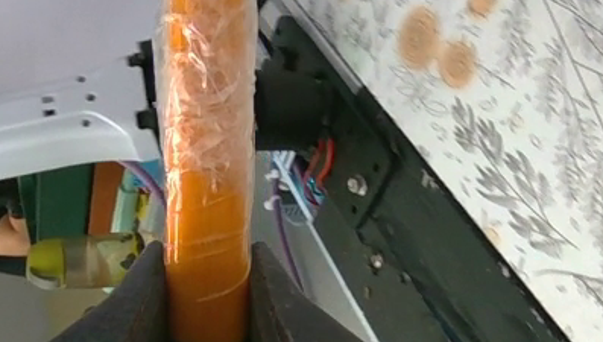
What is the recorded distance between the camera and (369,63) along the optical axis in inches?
18.98

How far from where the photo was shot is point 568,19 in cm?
34.4

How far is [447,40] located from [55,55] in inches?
19.93

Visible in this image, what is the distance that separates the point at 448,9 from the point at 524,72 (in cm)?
7.1

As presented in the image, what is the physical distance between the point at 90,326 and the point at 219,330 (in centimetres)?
2.9

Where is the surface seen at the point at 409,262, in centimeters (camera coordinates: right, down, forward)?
(6.9, 6.0, 44.7)

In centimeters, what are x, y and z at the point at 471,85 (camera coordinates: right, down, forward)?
(9.7, -5.0, 40.0)

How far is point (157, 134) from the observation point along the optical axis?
434mm

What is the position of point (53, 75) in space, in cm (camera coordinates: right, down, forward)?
(-30.0, -11.6, 76.3)

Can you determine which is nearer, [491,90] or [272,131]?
[491,90]

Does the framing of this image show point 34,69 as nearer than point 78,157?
No

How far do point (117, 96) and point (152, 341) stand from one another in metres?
0.369

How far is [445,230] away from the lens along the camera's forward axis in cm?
41.8

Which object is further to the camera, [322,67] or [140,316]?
[322,67]

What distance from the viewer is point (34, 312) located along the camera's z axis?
2.317 metres

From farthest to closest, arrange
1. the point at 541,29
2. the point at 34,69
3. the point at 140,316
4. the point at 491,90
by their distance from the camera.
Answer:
the point at 34,69
the point at 491,90
the point at 541,29
the point at 140,316

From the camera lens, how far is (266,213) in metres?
0.612

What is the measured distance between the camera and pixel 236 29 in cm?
11.5

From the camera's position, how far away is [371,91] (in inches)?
19.00

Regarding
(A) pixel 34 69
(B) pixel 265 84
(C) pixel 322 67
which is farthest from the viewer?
(A) pixel 34 69

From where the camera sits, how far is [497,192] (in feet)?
1.261

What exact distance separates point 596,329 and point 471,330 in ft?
0.270

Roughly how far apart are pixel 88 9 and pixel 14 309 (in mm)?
1885
